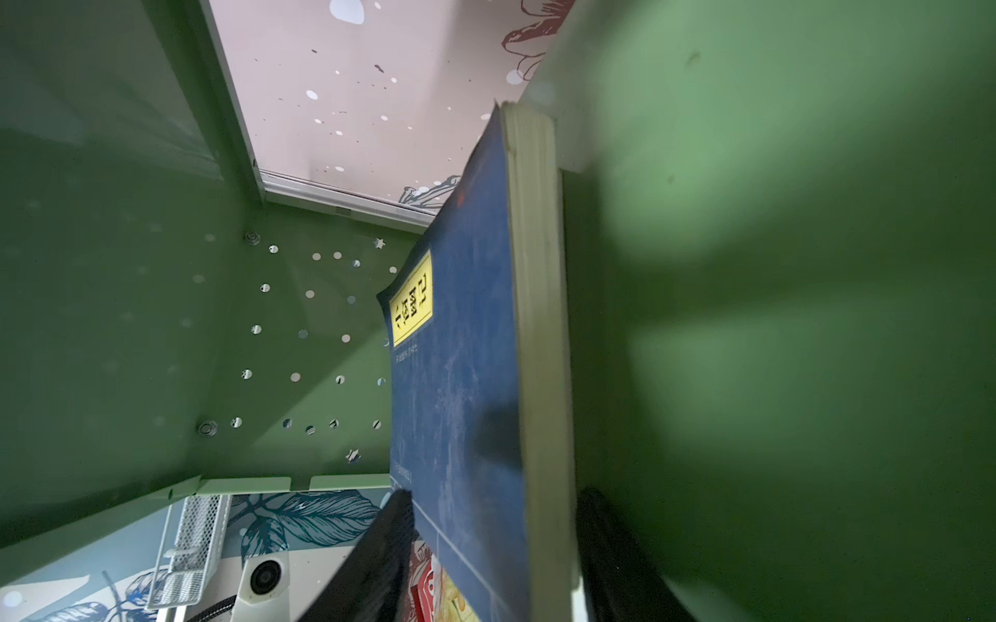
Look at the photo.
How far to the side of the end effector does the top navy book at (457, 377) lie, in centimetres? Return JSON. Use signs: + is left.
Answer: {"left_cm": 1.1}
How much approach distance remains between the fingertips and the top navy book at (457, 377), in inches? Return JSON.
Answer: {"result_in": 1.3}
